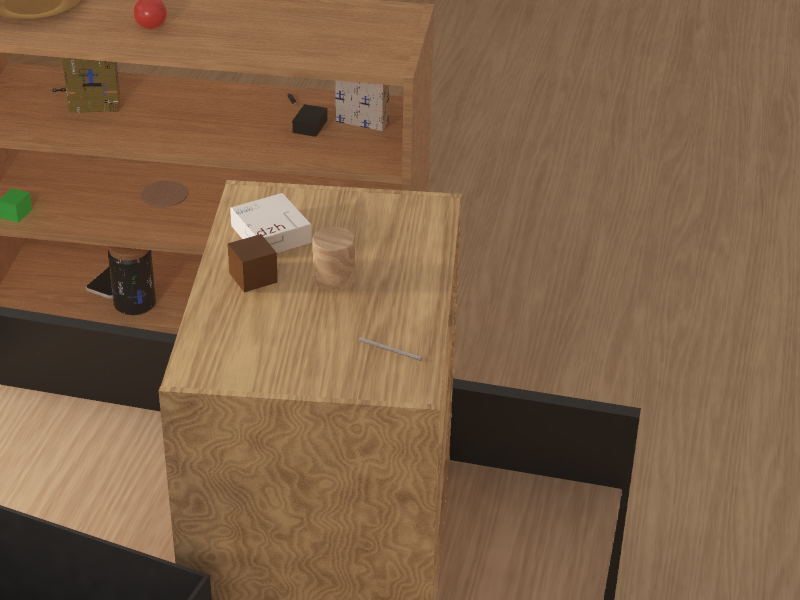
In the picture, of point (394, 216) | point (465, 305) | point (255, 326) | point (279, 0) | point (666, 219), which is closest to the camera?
point (255, 326)

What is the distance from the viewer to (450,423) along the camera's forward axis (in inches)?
85.96

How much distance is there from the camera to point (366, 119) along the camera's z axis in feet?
10.202

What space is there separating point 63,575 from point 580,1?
400.0 centimetres

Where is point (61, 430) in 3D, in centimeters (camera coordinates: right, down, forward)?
(-48.2, 18.6, 227.6)

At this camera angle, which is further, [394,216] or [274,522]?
[394,216]

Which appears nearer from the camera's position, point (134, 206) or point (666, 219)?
point (134, 206)

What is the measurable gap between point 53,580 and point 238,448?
34.0cm

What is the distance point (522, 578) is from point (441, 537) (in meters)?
0.122

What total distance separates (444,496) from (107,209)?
134.6 cm

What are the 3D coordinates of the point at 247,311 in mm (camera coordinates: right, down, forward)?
(-169, 13, 1772)

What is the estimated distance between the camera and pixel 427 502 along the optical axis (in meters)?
1.721

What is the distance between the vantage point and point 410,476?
5.579ft

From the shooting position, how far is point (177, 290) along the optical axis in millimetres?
3384

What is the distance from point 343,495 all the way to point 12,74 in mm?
1840

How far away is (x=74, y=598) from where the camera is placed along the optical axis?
1877 mm

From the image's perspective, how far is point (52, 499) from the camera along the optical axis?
2163mm

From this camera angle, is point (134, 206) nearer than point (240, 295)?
No

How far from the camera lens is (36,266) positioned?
344.6 centimetres

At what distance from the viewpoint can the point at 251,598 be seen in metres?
1.835

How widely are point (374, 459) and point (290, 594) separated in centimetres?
23.7

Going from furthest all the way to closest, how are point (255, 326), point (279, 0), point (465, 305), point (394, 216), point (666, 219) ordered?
1. point (666, 219)
2. point (465, 305)
3. point (279, 0)
4. point (394, 216)
5. point (255, 326)

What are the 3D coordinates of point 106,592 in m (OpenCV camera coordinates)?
(-0.339, 0.338, 1.845)
